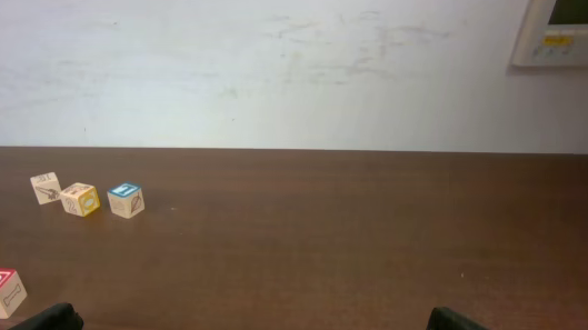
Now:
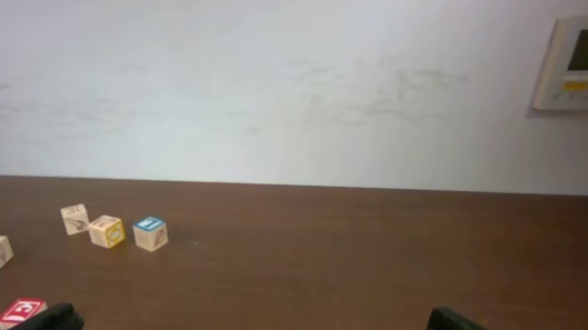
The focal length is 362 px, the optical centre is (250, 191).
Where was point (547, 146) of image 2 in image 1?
[526, 104]
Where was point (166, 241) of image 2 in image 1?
[142, 208]
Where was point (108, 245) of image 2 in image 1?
[82, 213]
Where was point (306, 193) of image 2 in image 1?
[287, 157]
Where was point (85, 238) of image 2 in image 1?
[57, 207]
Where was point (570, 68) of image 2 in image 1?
[551, 22]
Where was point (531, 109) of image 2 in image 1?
[511, 66]
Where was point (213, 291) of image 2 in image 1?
[193, 256]
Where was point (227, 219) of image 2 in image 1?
[206, 184]
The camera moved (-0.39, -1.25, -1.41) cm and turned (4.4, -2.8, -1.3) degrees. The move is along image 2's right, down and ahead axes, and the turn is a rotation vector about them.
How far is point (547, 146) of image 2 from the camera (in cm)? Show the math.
Same point in image 1: (526, 104)
Lens distortion: small
With the camera's turn undone = (526, 104) rotated by (-4.4, 2.8, 1.3) degrees = (552, 137)
Shift in y = 137 - 146 = -9 px, too small to triangulate
Estimated depth ≈ 55.8 cm
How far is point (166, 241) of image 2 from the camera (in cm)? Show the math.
Same point in image 1: (142, 208)
Lens distortion: small
With the camera's turn undone = (142, 208) rotated by (-4.4, 2.8, 1.3) degrees = (160, 233)
Shift in y = 233 - 241 = -8 px, too small to triangulate
Estimated depth ≈ 47.8 cm
